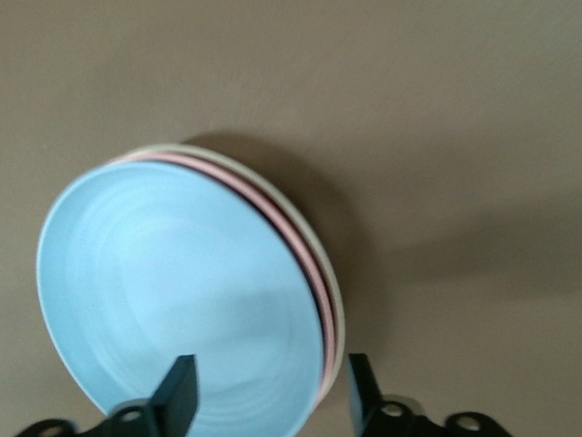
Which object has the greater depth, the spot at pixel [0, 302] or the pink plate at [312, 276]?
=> spot at pixel [0, 302]
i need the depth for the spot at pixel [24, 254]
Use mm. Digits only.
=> 348
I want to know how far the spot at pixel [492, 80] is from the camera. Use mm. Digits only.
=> 175
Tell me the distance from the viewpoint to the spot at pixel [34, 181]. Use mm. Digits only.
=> 318
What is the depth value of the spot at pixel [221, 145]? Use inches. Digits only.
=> 9.5
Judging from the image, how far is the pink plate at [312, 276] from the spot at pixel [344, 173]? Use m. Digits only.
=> 0.057
